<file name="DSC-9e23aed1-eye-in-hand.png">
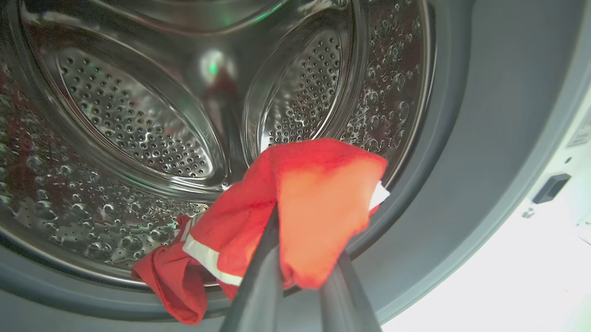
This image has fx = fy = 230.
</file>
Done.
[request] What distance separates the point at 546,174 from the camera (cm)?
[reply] 13.8 cm
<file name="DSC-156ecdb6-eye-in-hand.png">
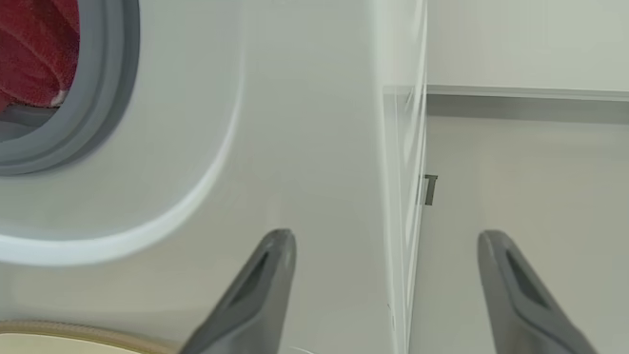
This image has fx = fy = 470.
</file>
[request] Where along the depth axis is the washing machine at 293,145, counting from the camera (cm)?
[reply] 27.6 cm
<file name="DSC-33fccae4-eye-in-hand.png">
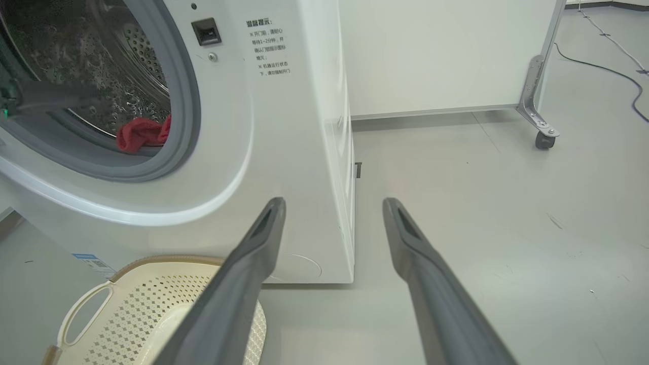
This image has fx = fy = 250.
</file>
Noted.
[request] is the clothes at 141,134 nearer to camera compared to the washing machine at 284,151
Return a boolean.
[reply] False
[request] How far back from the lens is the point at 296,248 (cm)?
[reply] 41.0 cm
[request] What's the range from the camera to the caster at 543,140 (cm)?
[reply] 69.5 cm
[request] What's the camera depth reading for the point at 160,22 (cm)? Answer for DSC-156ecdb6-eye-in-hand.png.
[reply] 27.1 cm
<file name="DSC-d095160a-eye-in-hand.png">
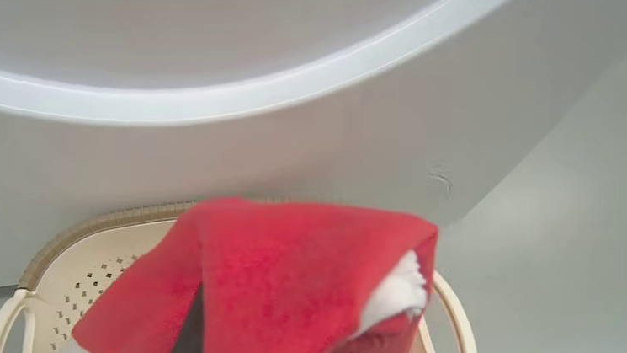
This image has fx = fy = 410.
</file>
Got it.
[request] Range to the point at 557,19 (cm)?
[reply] 25.2 cm
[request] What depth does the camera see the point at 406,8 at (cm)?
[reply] 23.1 cm
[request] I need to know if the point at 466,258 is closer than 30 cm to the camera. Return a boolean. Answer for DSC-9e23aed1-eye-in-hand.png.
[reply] True
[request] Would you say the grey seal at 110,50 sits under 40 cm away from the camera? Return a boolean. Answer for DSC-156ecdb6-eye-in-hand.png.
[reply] True
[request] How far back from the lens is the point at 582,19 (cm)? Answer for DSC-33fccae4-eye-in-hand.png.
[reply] 169.0 cm
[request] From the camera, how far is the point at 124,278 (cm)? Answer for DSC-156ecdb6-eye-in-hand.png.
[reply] 37.8 cm
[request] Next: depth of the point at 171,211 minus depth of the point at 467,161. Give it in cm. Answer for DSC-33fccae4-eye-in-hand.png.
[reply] -34.3 cm
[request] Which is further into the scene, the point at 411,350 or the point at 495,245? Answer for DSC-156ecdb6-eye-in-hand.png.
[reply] The point at 411,350
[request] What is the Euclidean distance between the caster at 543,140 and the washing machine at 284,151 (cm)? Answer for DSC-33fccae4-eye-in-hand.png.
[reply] 80.2 cm
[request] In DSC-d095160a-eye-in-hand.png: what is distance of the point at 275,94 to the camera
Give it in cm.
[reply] 23.6 cm
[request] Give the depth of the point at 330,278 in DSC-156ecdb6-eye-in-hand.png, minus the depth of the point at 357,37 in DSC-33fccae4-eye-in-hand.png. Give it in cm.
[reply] -37.1 cm
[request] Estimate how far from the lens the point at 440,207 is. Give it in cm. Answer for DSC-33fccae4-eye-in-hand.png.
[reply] 61.9 cm
